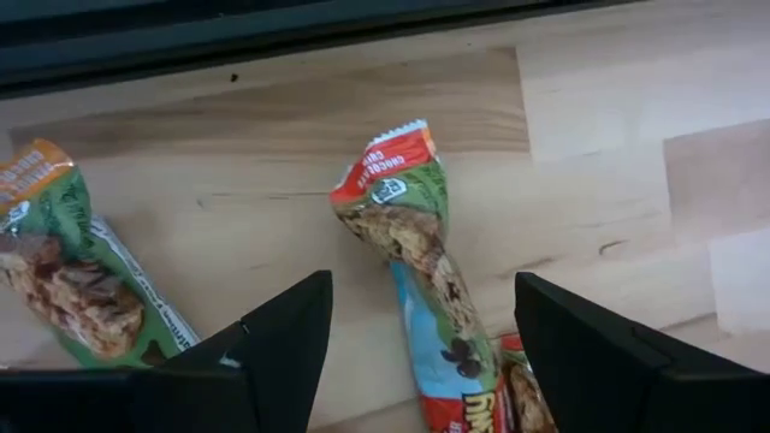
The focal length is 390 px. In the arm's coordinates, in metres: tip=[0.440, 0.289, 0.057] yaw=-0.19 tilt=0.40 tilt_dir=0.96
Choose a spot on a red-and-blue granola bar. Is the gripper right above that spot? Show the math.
Red-and-blue granola bar: at (421, 302)
Spot straight below the gripper: (422, 286)
Offset right in the picture ≈ 0.002 m
Offset up in the picture ≈ -0.006 m
Picture right, in the arm's axes = (cos(yaw), sin(yaw)) = (cos(-0.19), sin(-0.19)) = (0.982, -0.189)
Picture up, in the arm's axes = (-sin(yaw), cos(yaw)) = (0.189, 0.982)
Move = offset right × picture right + offset up × picture up = 0.002 × (0.982, -0.189) + (-0.006) × (0.189, 0.982) = (0.001, -0.006) m
New position = tip + move = (0.440, 0.289) + (0.001, -0.006) = (0.441, 0.283) m
Length of the move = √(0.001² + (-0.006)²) = 0.006 m
Lined up (within 0.02 m)? 0.006 < 0.02, so yes
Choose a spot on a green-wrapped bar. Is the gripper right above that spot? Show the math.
Green-wrapped bar: at (72, 271)
Spot straight below the gripper: (422, 286)
Offset right in the picture ≈ -0.097 m
Offset up in the picture ≈ 0.006 m
Picture right, in the arm's axes = (cos(yaw), sin(yaw)) = (cos(-0.19), sin(-0.19)) = (0.982, -0.189)
Picture up, in the arm's axes = (-sin(yaw), cos(yaw)) = (0.189, 0.982)
Move = offset right × picture right + offset up × picture up = -0.097 × (0.982, -0.189) + 0.006 × (0.189, 0.982) = (-0.094, 0.024) m
New position = tip + move = (0.440, 0.289) + (-0.094, 0.024) = (0.346, 0.313) m
Length of the move = √((-0.094)² + 0.024²) = 0.097 m
Lined up (within 0.02 m)? 0.097 ≥ 0.02, so no
